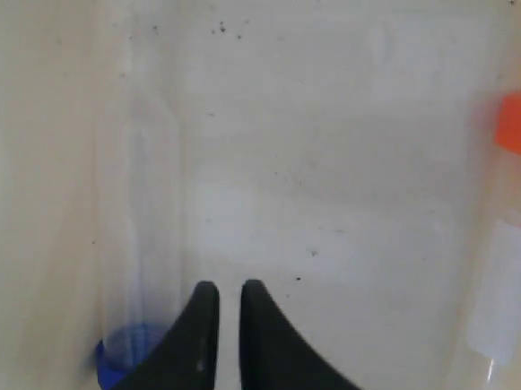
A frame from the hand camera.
Query: Swiping the orange-capped tube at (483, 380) toward the gripper: left or right, from the camera's view?
Result: Left.
Query: Is the orange-capped tube closer to the image's right edge than to its left edge?
Result: Yes.
